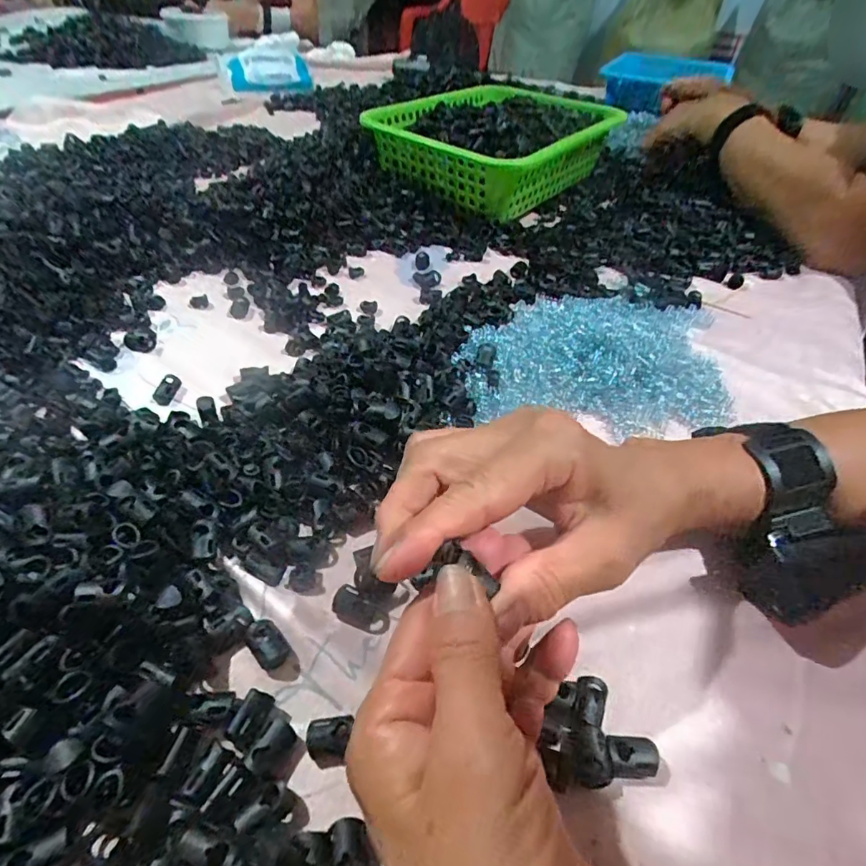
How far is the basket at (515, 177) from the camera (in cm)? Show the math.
Opposite edges: (359, 120), (595, 165)
Actual span ≈ 29.4 cm
Apparent span = √((595 − 359)² + (165 − 120)²) = 240 px
Focal length ≈ 510 px
Depth = focal length × actual span / apparent span = 510 × 29.4 / 240 = 62.5 cm
